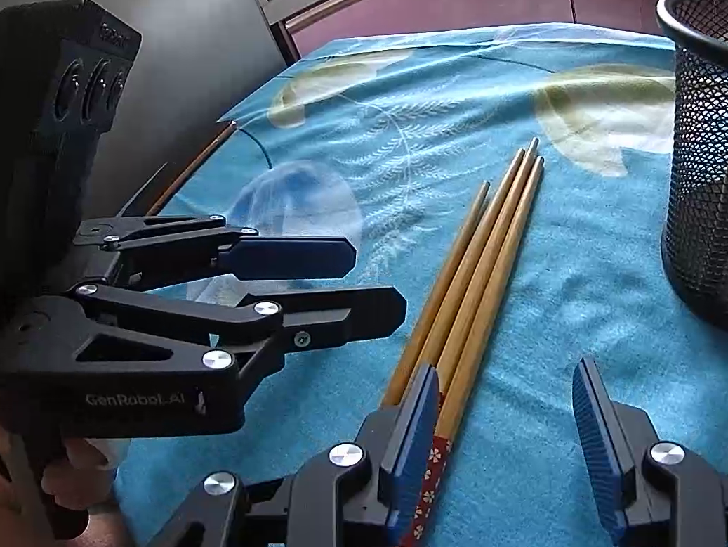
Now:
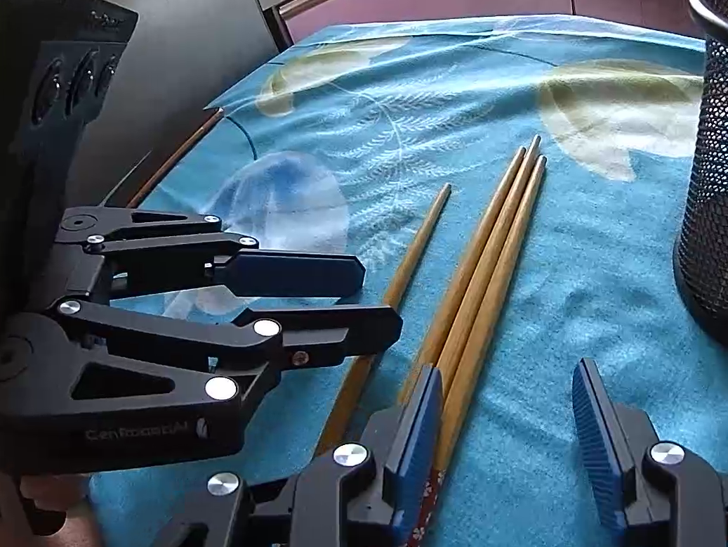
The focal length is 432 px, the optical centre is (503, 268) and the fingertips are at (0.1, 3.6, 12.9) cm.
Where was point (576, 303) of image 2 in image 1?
[572, 287]
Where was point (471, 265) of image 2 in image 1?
[475, 257]
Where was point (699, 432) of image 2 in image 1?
[686, 400]
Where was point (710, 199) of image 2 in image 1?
[691, 188]
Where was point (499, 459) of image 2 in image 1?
[502, 428]
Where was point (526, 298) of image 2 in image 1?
[526, 285]
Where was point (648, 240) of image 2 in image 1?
[638, 229]
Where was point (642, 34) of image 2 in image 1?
[635, 38]
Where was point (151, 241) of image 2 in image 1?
[162, 237]
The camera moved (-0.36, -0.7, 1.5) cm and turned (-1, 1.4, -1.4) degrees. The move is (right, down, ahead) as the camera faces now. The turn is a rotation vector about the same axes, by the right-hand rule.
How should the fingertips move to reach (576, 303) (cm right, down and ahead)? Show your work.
Same point in image 1: (572, 287)
Lens distortion: small
Without the rotation = (572, 287) rotated by (1, -1.4, 1.4) degrees = (561, 281)
Shift in y = 281 - 303 = -22 px
Pixels from centre = 281 - 268 = 13 px
Depth = (focal length * move down - pixels from centre * move ahead) / shift = (432 * (-0.7) - 13 * 1.5) / (-22) = (-302.4 - 19.5) / (-22) = -321.9 / (-22) = 14.6 cm
Right of the camera = (x - centre x) * depth / focal length = (576 - 503) * 14.6 / 432 = 2.5 cm
Down from the camera = (y - centre y) * depth / focal length = (303 - 268) * 14.6 / 432 = 1.2 cm
From the fingertips = (right, down, depth) - fingertips = (2.5, 1.2, 14.6) - (0.1, 3.6, 12.9) = (2.4, -2.4, 1.7) cm
Between the fingers? no
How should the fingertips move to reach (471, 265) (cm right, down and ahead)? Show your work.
Same point in image 1: (475, 257)
Lens distortion: small
Without the rotation = (475, 257) rotated by (1, -1.4, 1.4) degrees = (465, 249)
Shift in y = 249 - 265 = -16 px
Pixels from centre = 249 - 268 = -19 px
Depth = (focal length * move down - pixels from centre * move ahead) / shift = (432 * (-0.7) - (-19) * 1.5) / (-16) = (-302.4 - (-28.5)) / (-16) = -273.9 / (-16) = 17.1 cm
Right of the camera = (x - centre x) * depth / focal length = (471 - 503) * 17.1 / 432 = -1.3 cm
Down from the camera = (y - centre y) * depth / focal length = (265 - 268) * 17.1 / 432 = -0.1 cm
From the fingertips = (right, down, depth) - fingertips = (-1.3, -0.1, 17.1) - (0.1, 3.6, 12.9) = (-1.4, -3.7, 4.2) cm
Between the fingers? no
